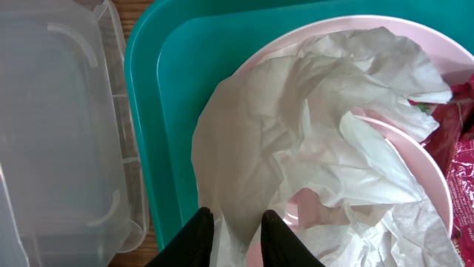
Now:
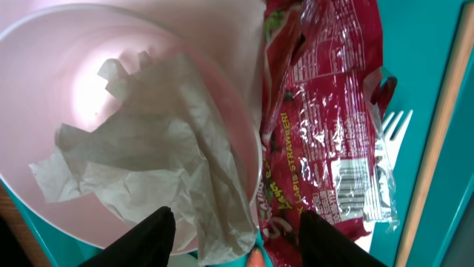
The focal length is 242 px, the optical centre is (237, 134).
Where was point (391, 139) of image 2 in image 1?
out of view
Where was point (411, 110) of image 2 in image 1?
out of view
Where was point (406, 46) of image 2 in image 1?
out of view
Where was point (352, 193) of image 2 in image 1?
out of view
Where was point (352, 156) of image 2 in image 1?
out of view
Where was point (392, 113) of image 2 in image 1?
out of view
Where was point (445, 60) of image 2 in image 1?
out of view
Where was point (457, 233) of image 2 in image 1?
out of view
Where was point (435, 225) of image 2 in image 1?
out of view
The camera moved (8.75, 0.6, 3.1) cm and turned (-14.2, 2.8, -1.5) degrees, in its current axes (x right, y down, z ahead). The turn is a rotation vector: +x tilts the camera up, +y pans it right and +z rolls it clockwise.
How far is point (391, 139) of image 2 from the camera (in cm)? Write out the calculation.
Same point in image 1: out of view, so can't triangulate
Depth by eye ≈ 14.3 cm
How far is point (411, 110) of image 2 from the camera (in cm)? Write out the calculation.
Same point in image 1: out of view, so can't triangulate
Depth by eye ≈ 13.7 cm
